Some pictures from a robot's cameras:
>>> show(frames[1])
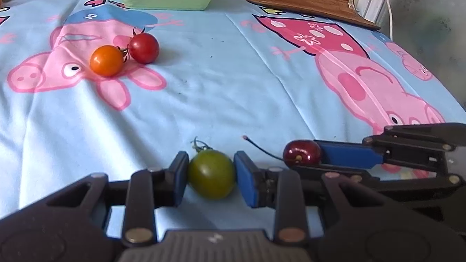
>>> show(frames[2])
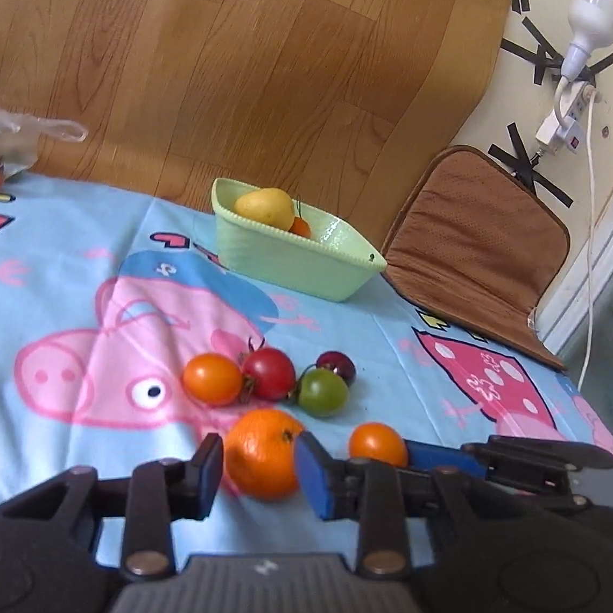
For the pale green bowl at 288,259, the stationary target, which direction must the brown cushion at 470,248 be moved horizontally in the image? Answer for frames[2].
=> Left.
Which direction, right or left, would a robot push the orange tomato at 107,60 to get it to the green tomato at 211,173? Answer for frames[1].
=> Right.
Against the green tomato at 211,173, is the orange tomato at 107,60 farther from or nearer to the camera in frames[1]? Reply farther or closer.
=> Farther.
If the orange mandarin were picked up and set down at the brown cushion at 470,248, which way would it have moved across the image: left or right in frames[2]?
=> Right.
